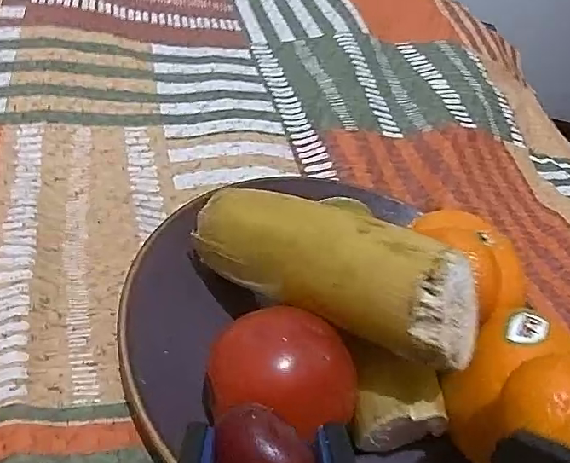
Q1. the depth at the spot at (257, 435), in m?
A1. 0.109

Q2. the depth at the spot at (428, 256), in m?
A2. 0.144

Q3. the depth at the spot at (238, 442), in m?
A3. 0.108

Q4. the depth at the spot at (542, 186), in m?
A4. 0.376

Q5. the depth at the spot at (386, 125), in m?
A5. 0.354

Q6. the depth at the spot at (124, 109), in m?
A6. 0.314

